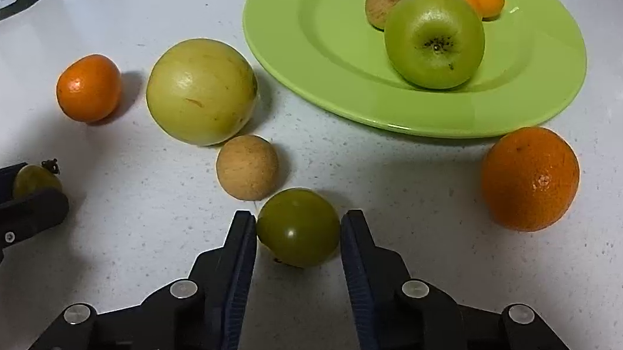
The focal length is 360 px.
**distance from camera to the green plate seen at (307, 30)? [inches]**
8.4 inches

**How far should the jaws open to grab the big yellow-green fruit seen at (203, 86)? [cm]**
4.8 centimetres

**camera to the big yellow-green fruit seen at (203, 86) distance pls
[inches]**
5.6 inches

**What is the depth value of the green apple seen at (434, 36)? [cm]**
14.8 centimetres

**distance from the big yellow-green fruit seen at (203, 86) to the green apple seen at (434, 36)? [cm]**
10.1 centimetres

